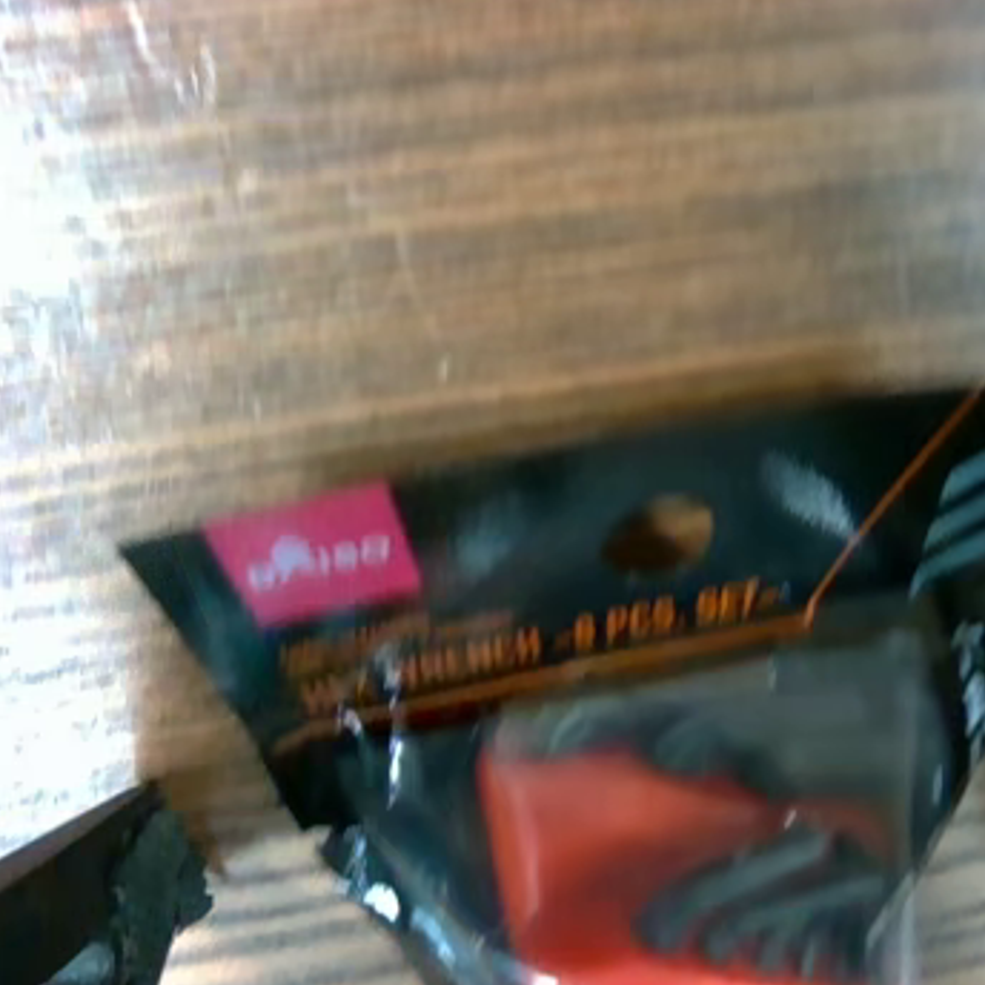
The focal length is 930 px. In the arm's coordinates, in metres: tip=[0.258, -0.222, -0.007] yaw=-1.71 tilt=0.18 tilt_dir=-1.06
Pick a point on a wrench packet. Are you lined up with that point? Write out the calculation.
Wrench packet: pixel (614, 668)
Going straight down, the gripper lands at: (621, 831)
Error right in the picture ≈ 0.000 m
Error up in the picture ≈ 0.017 m
Picture right, in the arm's axes = (cos(yaw), sin(yaw)) = (cos(-1.71), sin(-1.71)) = (-0.139, -0.990)
Picture up, in the arm's axes = (-sin(yaw), cos(yaw)) = (0.990, -0.139)
Move = error right · picture right + error up · picture up = 0.000 · (-0.139, -0.990) + 0.017 · (0.990, -0.139) = (0.017, -0.002) m
New position = tip + move = (0.258, -0.222) + (0.017, -0.002) = (0.275, -0.224) m
Length of the move = √(0.017² + (-0.002)²) = 0.017 m
Lined up (within 0.02 m)? 0.017 < 0.02, so yes
